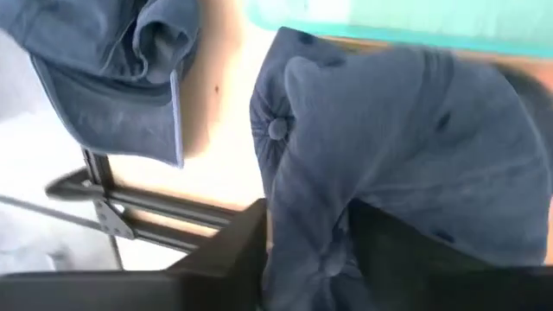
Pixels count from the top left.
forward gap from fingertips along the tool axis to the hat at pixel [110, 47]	16.7 centimeters
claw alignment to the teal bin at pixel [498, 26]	right 15.2 centimeters; up 7.7 centimeters
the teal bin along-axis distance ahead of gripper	13.0 centimeters
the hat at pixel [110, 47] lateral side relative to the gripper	left
